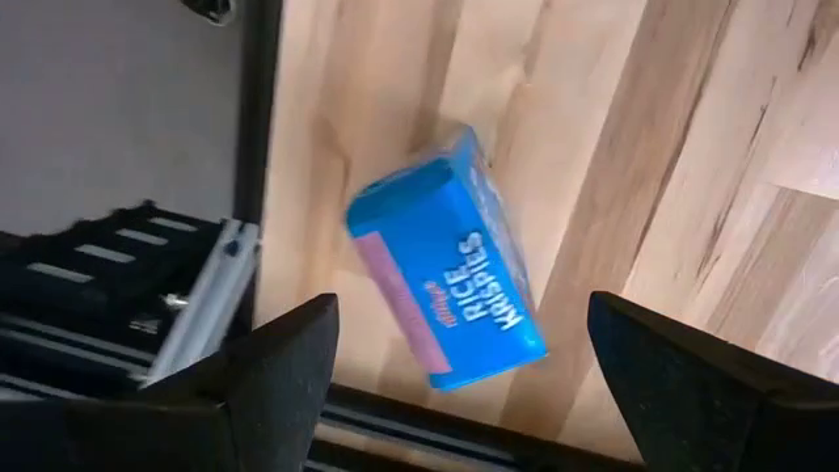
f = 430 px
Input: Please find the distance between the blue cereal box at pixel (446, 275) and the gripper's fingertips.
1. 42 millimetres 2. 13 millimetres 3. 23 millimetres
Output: 3.
